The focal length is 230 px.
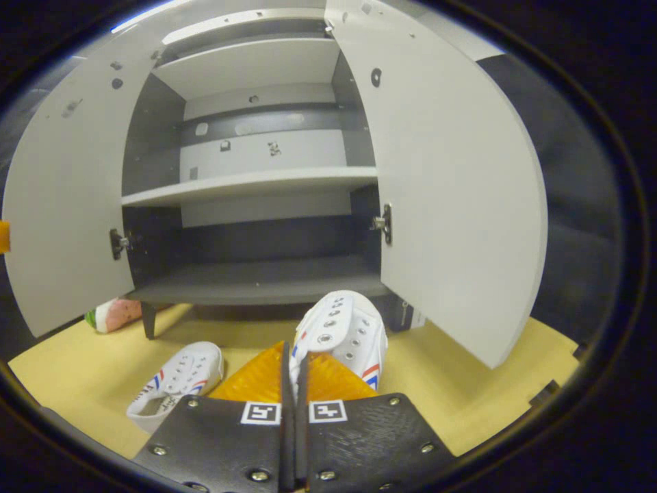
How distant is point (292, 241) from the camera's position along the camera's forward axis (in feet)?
1.439

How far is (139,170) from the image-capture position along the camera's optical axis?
238 millimetres

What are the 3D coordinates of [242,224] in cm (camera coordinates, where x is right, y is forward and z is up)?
(-17.4, 42.1, 5.3)

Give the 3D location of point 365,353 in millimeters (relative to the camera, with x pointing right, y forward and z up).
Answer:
(26, 126, -78)

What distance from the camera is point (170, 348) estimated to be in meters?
0.207

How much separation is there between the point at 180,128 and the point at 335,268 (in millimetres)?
548

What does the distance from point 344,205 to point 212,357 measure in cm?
38.1

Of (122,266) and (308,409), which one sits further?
(122,266)

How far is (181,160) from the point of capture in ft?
1.373

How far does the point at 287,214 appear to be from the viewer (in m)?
0.430

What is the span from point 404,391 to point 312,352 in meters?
0.125

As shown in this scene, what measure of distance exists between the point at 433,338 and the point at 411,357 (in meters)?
0.053

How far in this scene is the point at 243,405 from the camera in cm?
5.5

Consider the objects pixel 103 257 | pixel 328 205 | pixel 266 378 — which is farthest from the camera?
pixel 328 205

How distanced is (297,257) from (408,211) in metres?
0.274

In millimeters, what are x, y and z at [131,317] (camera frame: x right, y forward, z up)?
(-331, 243, -140)

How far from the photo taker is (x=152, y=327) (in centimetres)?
21.6

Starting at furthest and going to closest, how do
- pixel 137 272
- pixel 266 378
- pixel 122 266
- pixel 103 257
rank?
pixel 137 272 → pixel 122 266 → pixel 103 257 → pixel 266 378

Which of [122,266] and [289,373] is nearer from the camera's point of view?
[289,373]

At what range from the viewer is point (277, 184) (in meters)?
0.272

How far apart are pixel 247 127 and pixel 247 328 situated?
51.3 cm

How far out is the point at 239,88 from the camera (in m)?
0.427

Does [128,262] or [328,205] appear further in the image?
[328,205]
